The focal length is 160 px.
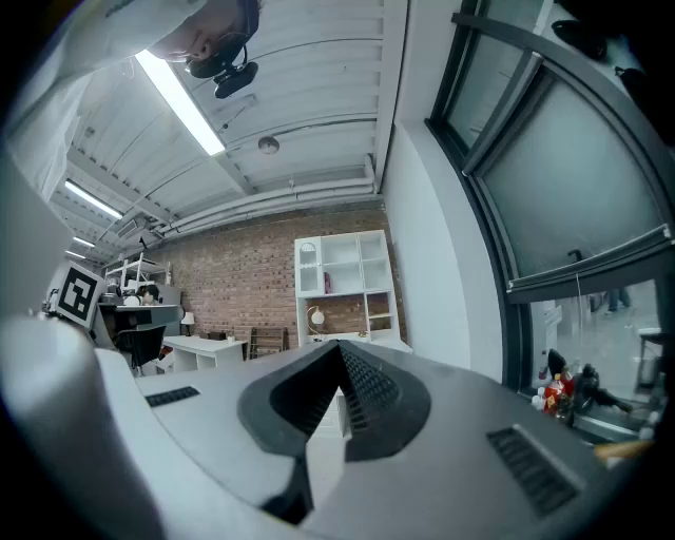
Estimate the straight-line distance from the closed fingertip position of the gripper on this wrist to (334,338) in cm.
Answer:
181.6

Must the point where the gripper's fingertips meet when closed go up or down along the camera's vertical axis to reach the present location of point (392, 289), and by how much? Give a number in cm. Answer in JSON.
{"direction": "down", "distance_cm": 19.8}

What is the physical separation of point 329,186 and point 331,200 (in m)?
0.34

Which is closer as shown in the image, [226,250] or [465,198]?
[465,198]

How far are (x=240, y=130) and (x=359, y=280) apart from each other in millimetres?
2242

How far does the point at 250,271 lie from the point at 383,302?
1.90 meters

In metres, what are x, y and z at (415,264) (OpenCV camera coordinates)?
(0.704, -0.012, 1.416)

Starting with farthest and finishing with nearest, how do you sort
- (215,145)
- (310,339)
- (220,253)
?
(220,253)
(310,339)
(215,145)

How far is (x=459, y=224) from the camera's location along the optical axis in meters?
0.83

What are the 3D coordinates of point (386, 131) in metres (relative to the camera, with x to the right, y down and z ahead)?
(0.478, -1.380, 1.320)

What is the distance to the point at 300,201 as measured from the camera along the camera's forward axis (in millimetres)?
2163

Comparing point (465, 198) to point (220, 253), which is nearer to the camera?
point (465, 198)

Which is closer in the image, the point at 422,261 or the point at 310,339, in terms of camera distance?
the point at 422,261

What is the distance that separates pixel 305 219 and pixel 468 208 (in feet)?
6.58

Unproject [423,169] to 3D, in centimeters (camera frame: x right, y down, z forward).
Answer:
(59.8, -69.0, 96.7)

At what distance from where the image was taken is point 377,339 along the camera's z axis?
5.177 ft

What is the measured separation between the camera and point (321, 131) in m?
1.50

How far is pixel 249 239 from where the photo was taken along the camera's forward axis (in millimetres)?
2304

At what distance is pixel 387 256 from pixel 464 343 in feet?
3.73

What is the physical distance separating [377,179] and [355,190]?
371mm

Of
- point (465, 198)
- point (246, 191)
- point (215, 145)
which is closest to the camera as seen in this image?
point (465, 198)

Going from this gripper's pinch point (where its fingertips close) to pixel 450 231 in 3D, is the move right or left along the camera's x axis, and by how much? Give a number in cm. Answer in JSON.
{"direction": "right", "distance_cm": 66.0}

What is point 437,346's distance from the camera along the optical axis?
1033 millimetres

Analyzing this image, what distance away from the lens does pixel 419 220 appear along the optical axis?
1211 millimetres

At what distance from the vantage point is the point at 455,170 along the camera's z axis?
917 mm

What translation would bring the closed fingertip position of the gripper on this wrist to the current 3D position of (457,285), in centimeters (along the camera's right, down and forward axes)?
(67.4, 6.0, 68.0)

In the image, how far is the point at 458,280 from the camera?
77.3 cm
